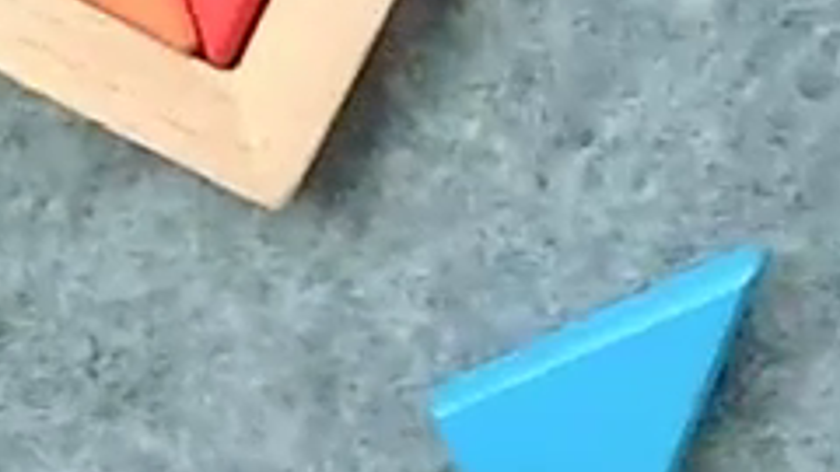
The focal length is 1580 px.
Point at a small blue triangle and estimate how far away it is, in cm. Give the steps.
Position in the image: (596, 428)
Opposite edges: (454, 376), (676, 471)
Apparent size = √((676 - 454)² + (471 - 376)²) = 241 px
Actual size ≈ 2.3 cm
Depth = focal length · actual size / apparent size = 1580 · 2.3 / 241 = 15.1 cm
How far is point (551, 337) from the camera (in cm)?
15.4
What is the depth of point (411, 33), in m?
0.149
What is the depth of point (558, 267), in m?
0.154
